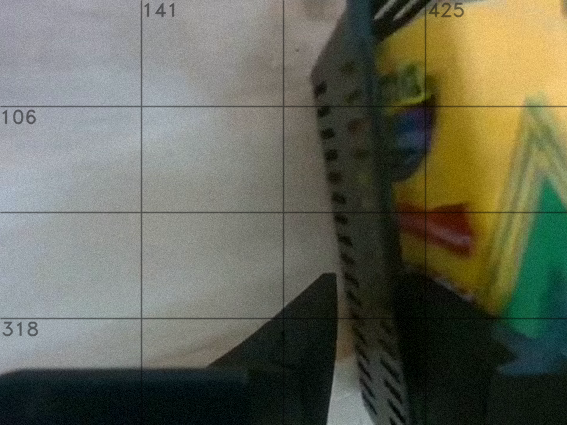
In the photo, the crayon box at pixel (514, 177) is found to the right of the gripper.
